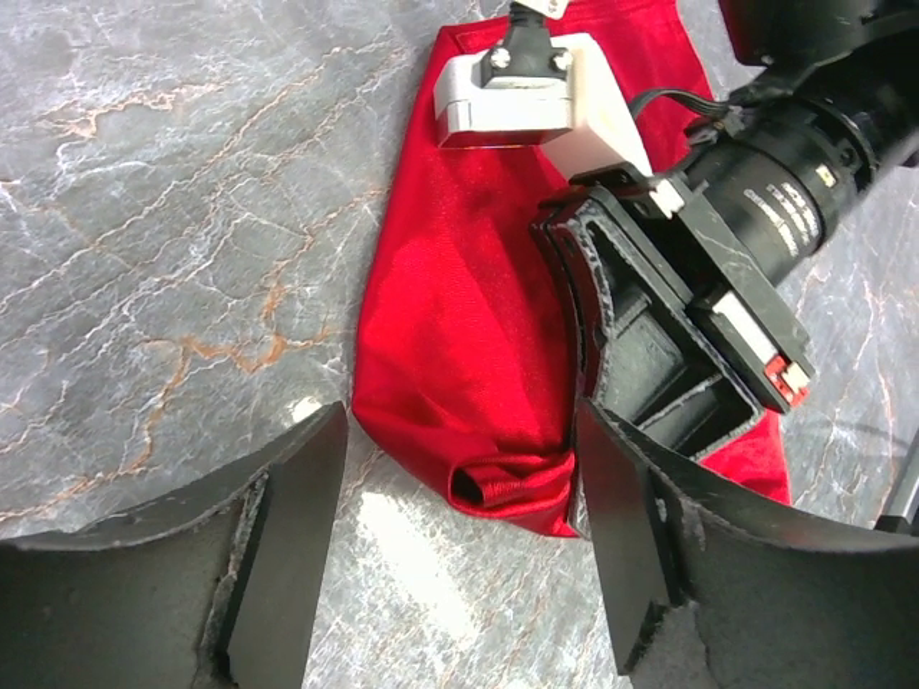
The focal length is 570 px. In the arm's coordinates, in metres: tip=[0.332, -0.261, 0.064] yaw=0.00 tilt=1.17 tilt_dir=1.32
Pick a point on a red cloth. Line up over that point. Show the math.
Red cloth: at (464, 358)
Where the gripper would land: (397, 428)
Gap right in the picture ≈ 0.029 m
Gap up in the picture ≈ 0.028 m
Picture right, in the arm's axes = (cos(yaw), sin(yaw)) = (cos(0.00), sin(0.00)) = (1.000, 0.000)
Picture up, in the arm's axes = (-sin(yaw), cos(yaw)) = (0.000, 1.000)
Move = gap right * picture right + gap up * picture up = 0.029 * (1.000, 0.000) + 0.028 * (0.000, 1.000) = (0.029, 0.028) m
New position = tip + move = (0.332, -0.261) + (0.029, 0.028) = (0.361, -0.233) m
Length of the move = sqrt(0.029^2 + 0.028^2) = 0.040 m
Lined up before moving (within 0.02 m)? 0.040 >= 0.02, so no
